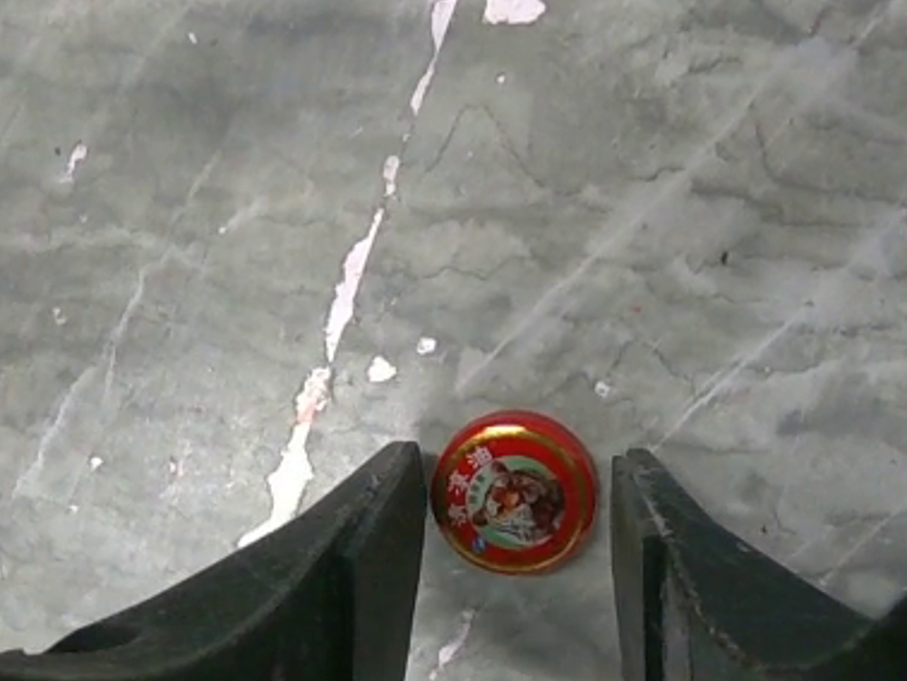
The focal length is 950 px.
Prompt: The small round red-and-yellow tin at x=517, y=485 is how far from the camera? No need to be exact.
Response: The depth is 15 cm.

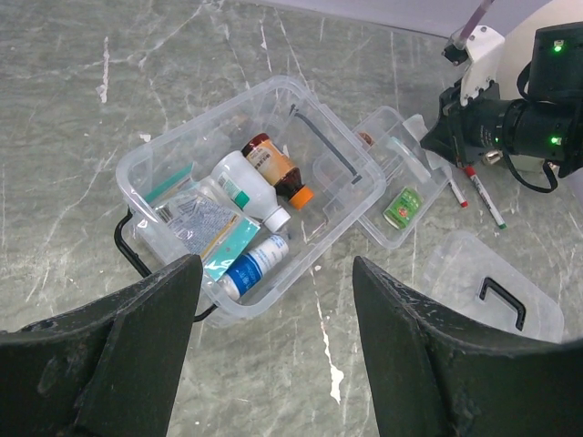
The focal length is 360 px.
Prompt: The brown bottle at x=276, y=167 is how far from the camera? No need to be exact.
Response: The depth is 42 cm.

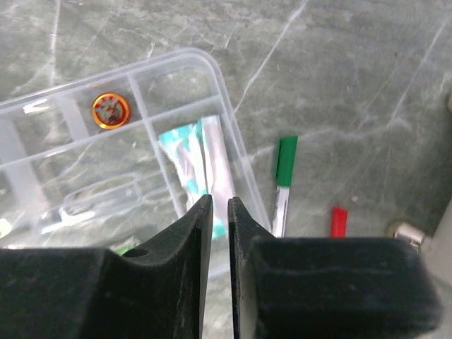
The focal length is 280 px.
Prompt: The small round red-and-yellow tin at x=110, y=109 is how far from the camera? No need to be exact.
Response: The depth is 19 cm.

